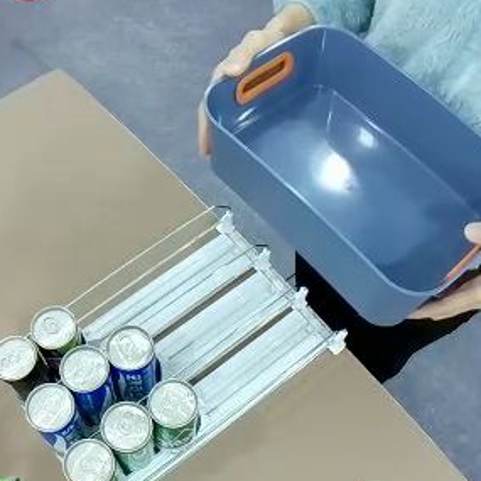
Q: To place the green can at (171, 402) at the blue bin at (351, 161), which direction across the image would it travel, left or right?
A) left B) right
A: B) right
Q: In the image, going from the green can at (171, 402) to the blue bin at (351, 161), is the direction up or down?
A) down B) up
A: B) up
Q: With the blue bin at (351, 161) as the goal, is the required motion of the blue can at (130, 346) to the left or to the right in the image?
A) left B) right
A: B) right
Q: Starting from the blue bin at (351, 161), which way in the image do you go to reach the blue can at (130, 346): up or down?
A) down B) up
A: A) down
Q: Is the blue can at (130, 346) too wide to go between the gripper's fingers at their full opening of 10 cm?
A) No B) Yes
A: A) No
